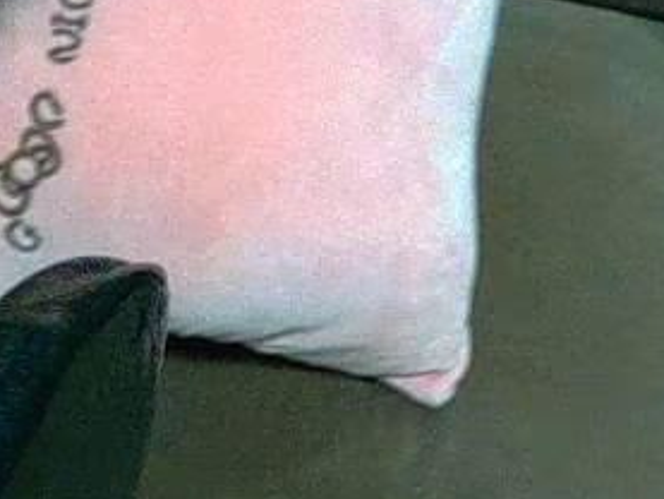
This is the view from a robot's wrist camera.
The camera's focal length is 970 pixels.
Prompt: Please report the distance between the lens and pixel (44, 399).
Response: About 2.9 inches

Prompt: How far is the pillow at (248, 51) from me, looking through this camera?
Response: About 15.6 inches

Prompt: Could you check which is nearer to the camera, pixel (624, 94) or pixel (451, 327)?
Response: Pixel (451, 327)

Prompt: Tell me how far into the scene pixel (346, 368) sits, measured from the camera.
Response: About 18.3 inches

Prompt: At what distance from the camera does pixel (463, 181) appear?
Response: About 17.8 inches

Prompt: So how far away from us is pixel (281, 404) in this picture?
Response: About 18.8 inches

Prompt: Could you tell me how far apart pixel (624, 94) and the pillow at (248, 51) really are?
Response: About 13.6 inches

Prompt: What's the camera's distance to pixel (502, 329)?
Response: About 20.0 inches

